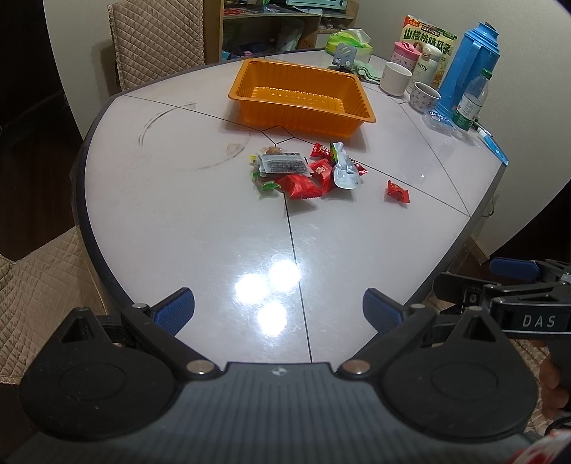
Operator: How far off is the surface at (312, 147) from whoever took this picture, in millimeters?
Robot: ~475 mm.
Operator: the surface at (335, 248) or the surface at (257, 111) nearer to camera
Robot: The surface at (335, 248).
Operator: I'd like the distance from the camera to the surface at (445, 185). Measure in millimeters.
Robot: ~480 mm.
Operator: Distance of the surface at (165, 139) from the lens, in millimeters?
Robot: ~446 mm.
